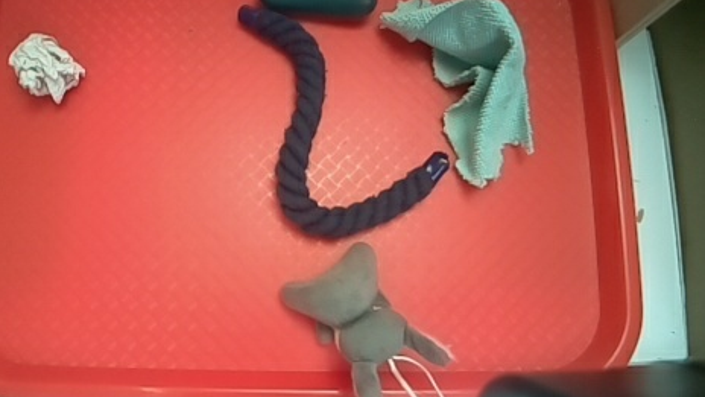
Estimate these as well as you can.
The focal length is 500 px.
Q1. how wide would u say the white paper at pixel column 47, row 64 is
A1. 4 centimetres

